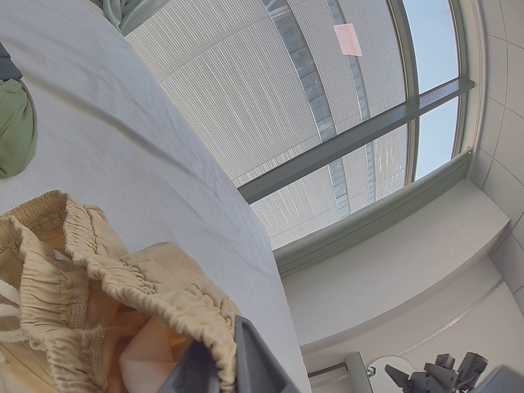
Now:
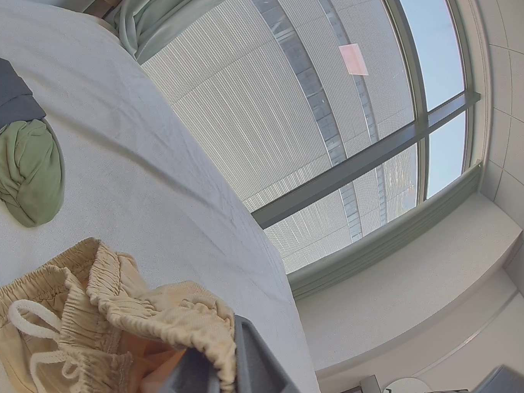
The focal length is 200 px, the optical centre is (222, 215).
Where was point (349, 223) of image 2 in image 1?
[337, 205]
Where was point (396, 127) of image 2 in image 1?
[386, 108]
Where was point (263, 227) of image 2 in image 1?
[249, 202]
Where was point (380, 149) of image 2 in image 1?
[369, 127]
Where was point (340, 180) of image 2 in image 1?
[328, 156]
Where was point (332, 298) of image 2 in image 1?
[318, 275]
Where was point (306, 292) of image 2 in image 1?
[291, 268]
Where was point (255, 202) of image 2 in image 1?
[243, 179]
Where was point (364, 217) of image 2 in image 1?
[353, 199]
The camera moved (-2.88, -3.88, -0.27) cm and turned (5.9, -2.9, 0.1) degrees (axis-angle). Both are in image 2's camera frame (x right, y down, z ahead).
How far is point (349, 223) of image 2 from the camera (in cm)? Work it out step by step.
Match in image 1: (337, 205)
Lens distortion: too large to triangulate
Estimated depth ≈ 162.8 cm
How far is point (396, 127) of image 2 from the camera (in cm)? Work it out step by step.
Match in image 1: (386, 108)
Lens distortion: too large to triangulate
Estimated depth ≈ 119.6 cm
